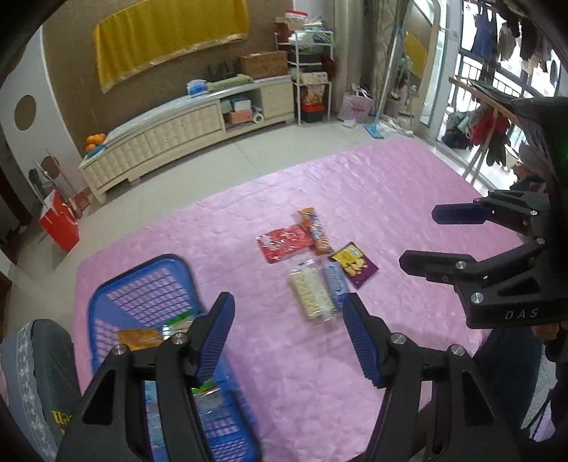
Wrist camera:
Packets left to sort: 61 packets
I'm trying to figure out how much farther back the point at (230, 175) is than the red packet seen at (284, 243). Any idea (millimetres)? Format: JSON
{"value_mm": 860}
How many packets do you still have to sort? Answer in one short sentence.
I still have 61 packets to sort.
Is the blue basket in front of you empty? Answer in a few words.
No, it isn't.
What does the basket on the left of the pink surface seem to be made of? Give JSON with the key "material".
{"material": "plastic"}
Which has the larger distance to the camera, the blue-wrapped pack seen at (336, 281) or the spot seen at (316, 229)? Format: JSON
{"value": "spot seen at (316, 229)"}
need distance the purple-and-yellow chip bag seen at (355, 265) to the red packet seen at (284, 243)
[millimetres] Format: JSON
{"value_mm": 127}
What's the depth of the purple-and-yellow chip bag seen at (355, 265) in this frame (millimetres)? Format: JSON
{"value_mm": 342}
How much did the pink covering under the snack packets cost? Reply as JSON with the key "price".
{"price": "can't tell from the photo"}
